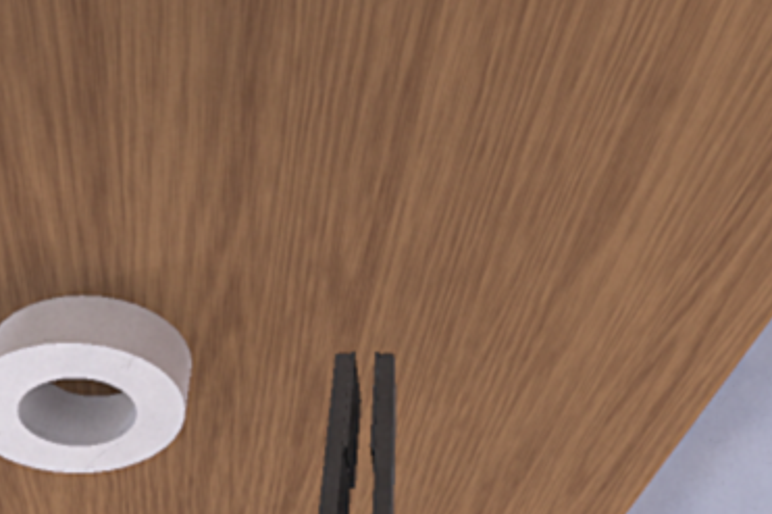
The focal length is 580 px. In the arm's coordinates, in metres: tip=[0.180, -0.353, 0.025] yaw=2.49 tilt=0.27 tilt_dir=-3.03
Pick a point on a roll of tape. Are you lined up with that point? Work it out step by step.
Roll of tape: at (71, 419)
Where the gripper would land: (342, 226)
Error right in the image ≈ -0.093 m
Error up in the image ≈ -0.057 m
Image right, in the arm's axes = (cos(yaw), sin(yaw)) = (cos(2.49), sin(2.49)) = (-0.795, 0.606)
Image up, in the arm's axes = (-sin(yaw), cos(yaw)) = (-0.606, -0.795)
Move = error right · image right + error up · image up = -0.093 · (-0.795, 0.606) + (-0.057) · (-0.606, -0.795) = (0.108, -0.011) m
Goal = tip + move = (0.180, -0.353) + (0.108, -0.011) = (0.288, -0.364) m
Length of the move = √(0.108² + (-0.011)²) = 0.109 m
Lined up (within 0.02 m)? 0.109 ≥ 0.02, so no
